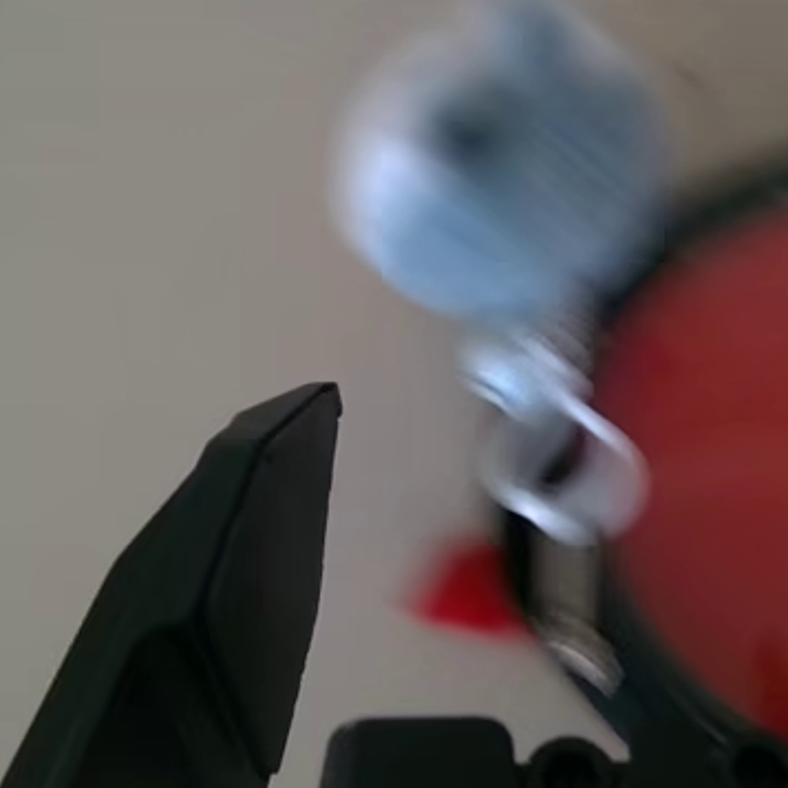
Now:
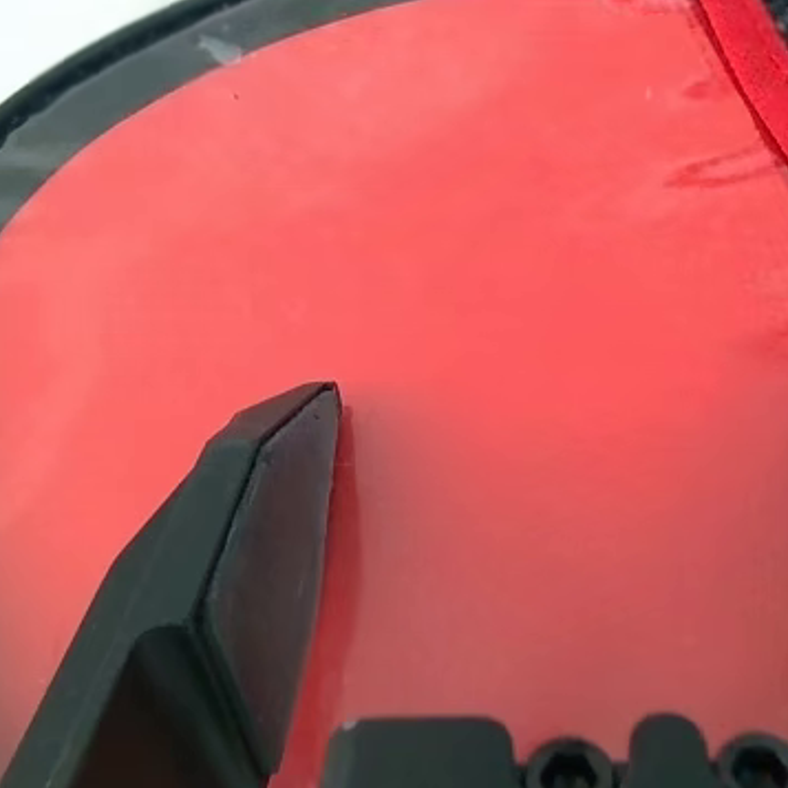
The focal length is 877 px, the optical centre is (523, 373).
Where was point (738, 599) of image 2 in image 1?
out of view
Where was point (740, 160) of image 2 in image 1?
out of view
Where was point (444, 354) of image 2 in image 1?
out of view
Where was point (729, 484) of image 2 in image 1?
out of view
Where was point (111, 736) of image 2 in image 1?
on the gripper
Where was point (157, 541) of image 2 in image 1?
on the gripper
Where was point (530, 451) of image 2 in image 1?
out of view
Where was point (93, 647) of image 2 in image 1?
on the gripper
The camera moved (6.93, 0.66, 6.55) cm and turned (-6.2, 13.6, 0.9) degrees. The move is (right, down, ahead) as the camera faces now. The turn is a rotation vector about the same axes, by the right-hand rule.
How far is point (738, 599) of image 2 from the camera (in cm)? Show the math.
Match in image 1: out of view, so can't triangulate
Depth by eye ≈ 11.3 cm
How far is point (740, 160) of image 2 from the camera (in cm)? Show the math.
Match in image 1: out of view, so can't triangulate
Depth by eye ≈ 14.4 cm
